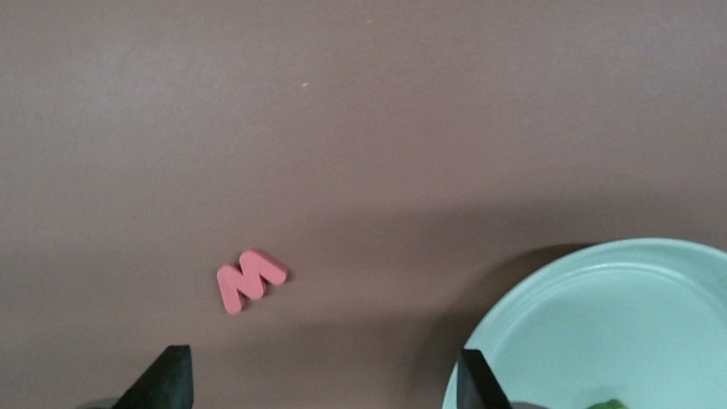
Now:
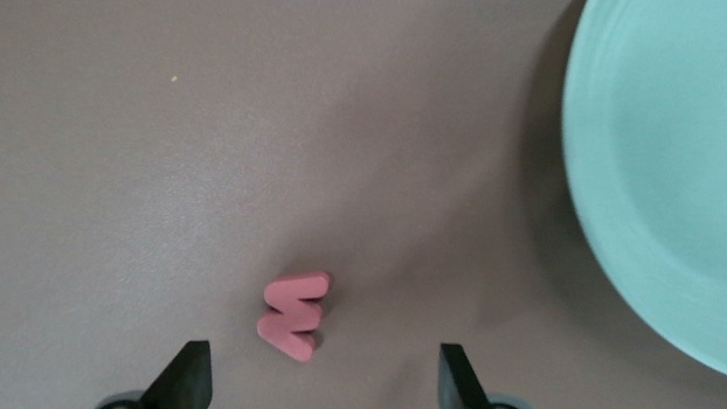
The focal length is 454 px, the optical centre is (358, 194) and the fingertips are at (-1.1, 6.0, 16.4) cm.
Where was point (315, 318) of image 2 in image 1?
[259, 293]
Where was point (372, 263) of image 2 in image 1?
[313, 291]
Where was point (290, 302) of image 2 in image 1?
[253, 271]
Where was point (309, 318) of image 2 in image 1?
[255, 290]
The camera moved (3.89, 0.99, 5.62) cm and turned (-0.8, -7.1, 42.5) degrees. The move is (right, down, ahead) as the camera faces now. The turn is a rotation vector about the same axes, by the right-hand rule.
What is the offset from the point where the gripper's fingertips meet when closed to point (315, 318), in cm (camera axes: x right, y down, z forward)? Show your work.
Same point in image 1: (259, 293)
Lens distortion: small
Corrected for the turn = (259, 293) rotated by (0.8, 7.1, -42.5) degrees = (401, 307)
Disparity in x = 401 − 315 = 86 px
Pixels from centre = 401 − 358 = 43 px
Depth = (focal length × move right − pixels from centre × move ahead) / disparity = (454 × 3.89 − 43 × 5.62) / 86 = (1766.06 − 241.66) / 86 = 1524.4 / 86 = 17.7 cm
Right of the camera = (x − centre x) × depth / focal length = (315 − 358) × 17.7 / 454 = -1.7 cm
Down from the camera = (y − centre y) × depth / focal length = (318 − 194) × 17.7 / 454 = 4.8 cm
Offset = (right, down, depth) − fingertips = (-1.7, 4.8, 17.7) − (-1.1, 6.0, 16.4) = (-0.6, -1.2, 1.3) cm
Between the fingers? no
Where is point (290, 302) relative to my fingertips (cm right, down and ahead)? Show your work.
Same point in image 1: (253, 271)
Lens distortion: small
Corrected for the turn = (253, 271) rotated by (0.8, 7.1, -42.5) degrees = (382, 294)
Disparity in x = 382 − 290 = 92 px
Pixels from centre = 382 − 358 = 24 px
Depth = (focal length × move right − pixels from centre × move ahead) / disparity = (454 × 3.89 − 24 × 5.62) / 92 = (1766.06 − 134.88) / 92 = 1631.18 / 92 = 17.7 cm
Right of the camera = (x − centre x) × depth / focal length = (290 − 358) × 17.7 / 454 = -2.7 cm
Down from the camera = (y − centre y) × depth / focal length = (302 − 194) × 17.7 / 454 = 4.2 cm
Offset = (right, down, depth) − fingertips = (-2.7, 4.2, 17.7) − (-1.1, 6.0, 16.4) = (-1.6, -1.8, 1.3) cm
Between the fingers? no
